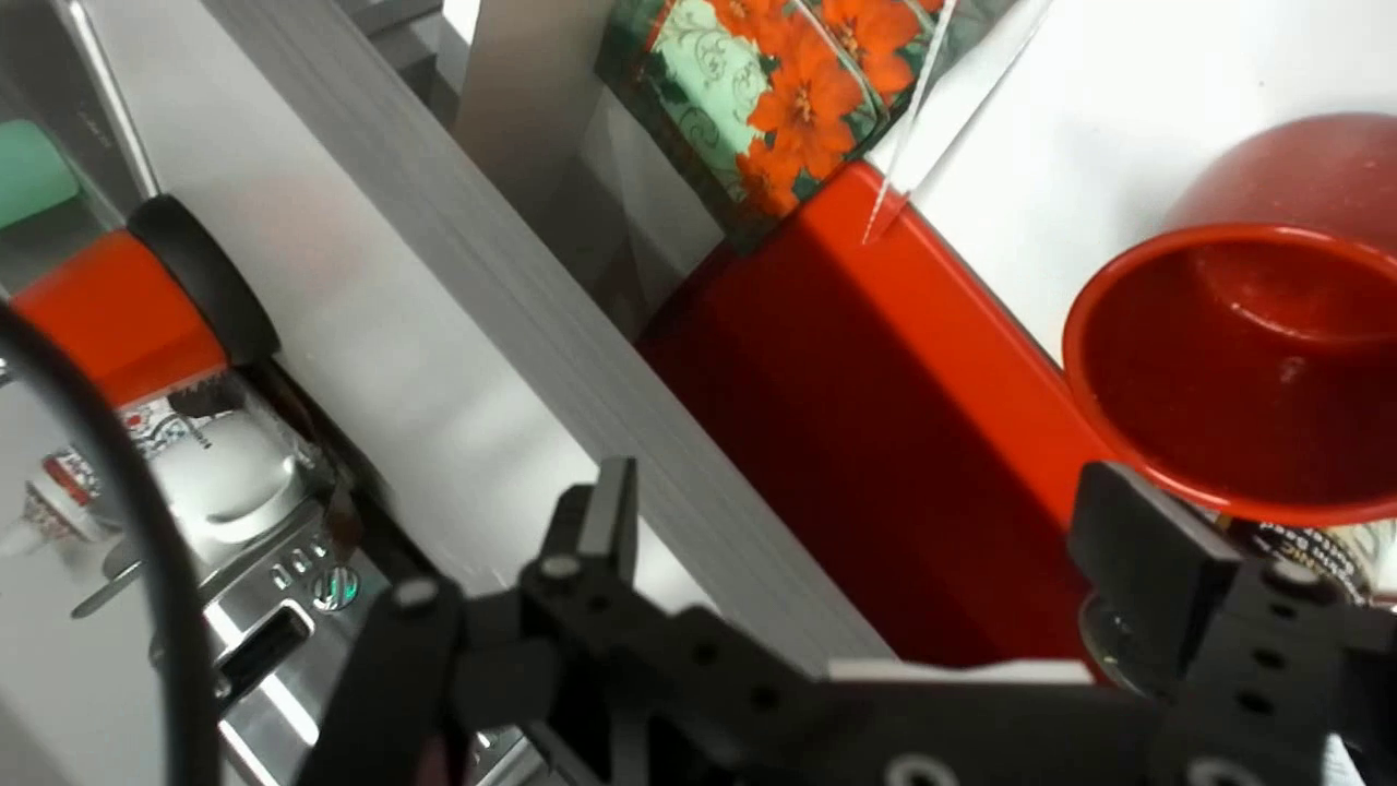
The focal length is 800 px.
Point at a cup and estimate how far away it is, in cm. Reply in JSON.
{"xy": [1229, 336], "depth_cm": 27.6}
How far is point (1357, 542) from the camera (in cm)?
28.6
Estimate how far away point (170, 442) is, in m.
0.617
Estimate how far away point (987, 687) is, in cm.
9.5
